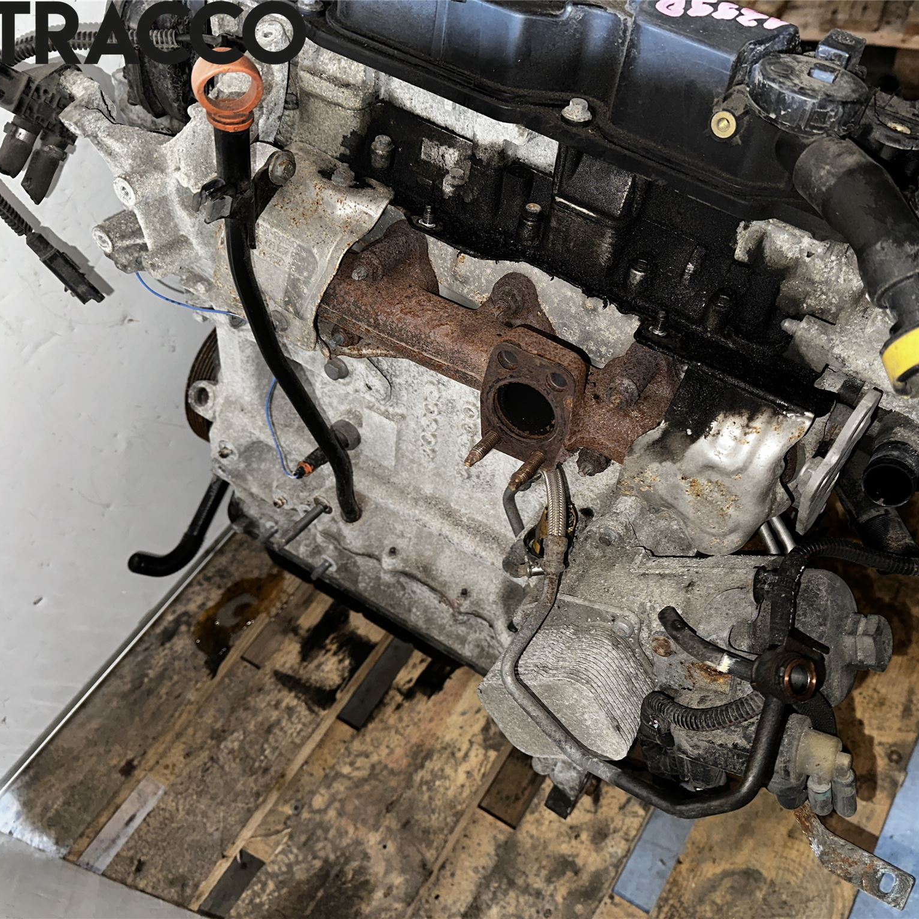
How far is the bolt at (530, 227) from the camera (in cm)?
64.5
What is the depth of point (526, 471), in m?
0.592
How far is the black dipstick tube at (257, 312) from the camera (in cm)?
60.6
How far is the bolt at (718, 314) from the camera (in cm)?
49.2
